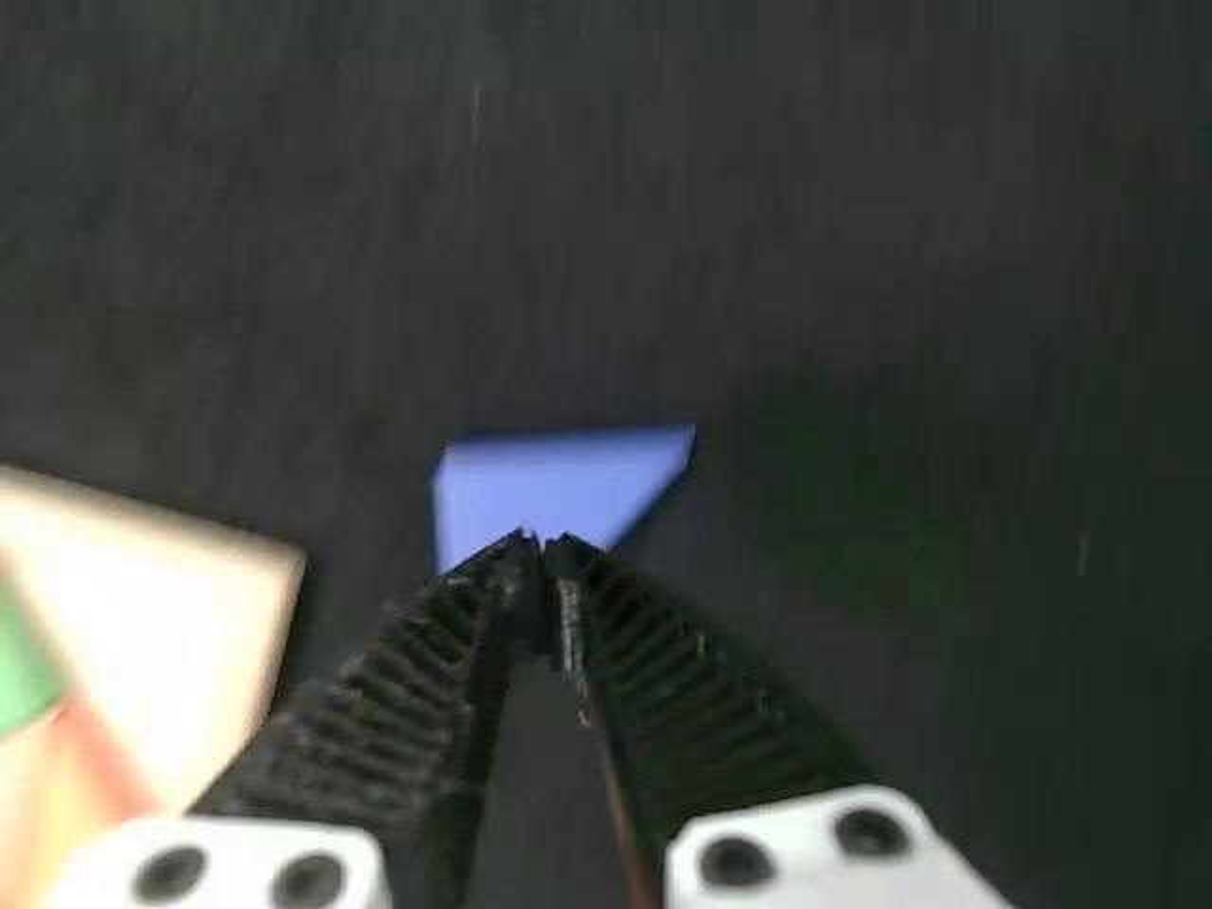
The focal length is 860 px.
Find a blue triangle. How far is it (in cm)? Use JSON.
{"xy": [588, 483], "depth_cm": 16.5}
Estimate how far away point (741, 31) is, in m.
0.160
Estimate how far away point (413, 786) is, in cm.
8.4
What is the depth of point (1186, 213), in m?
0.165
